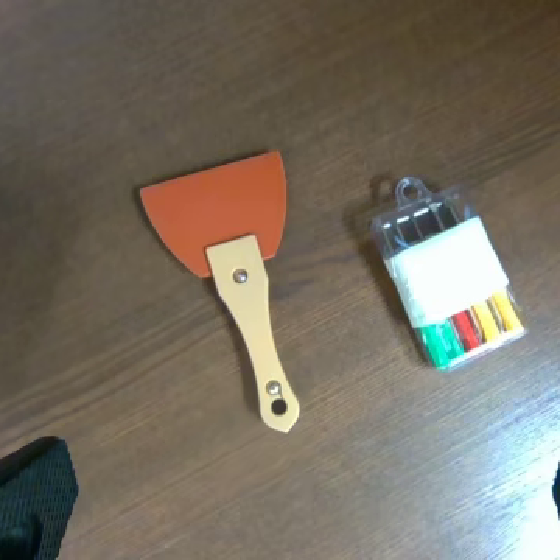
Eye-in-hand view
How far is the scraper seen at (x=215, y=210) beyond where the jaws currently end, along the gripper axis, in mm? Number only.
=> 258
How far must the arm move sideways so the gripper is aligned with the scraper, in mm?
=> left by 66
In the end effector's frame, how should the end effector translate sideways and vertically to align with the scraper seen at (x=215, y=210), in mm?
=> left by 66, down by 29
